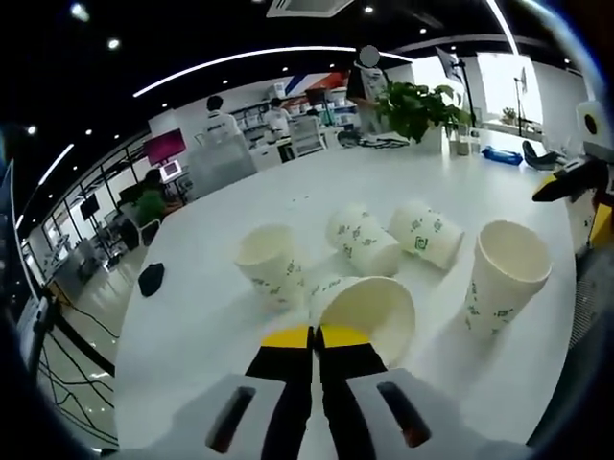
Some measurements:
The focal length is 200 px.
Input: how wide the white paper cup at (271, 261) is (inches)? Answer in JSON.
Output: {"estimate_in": 2.2}
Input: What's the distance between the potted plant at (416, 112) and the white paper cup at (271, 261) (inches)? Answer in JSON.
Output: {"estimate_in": 28.7}
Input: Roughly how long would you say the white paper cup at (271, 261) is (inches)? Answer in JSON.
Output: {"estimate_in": 3.8}
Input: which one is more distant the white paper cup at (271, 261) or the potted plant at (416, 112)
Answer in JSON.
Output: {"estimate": "potted plant"}
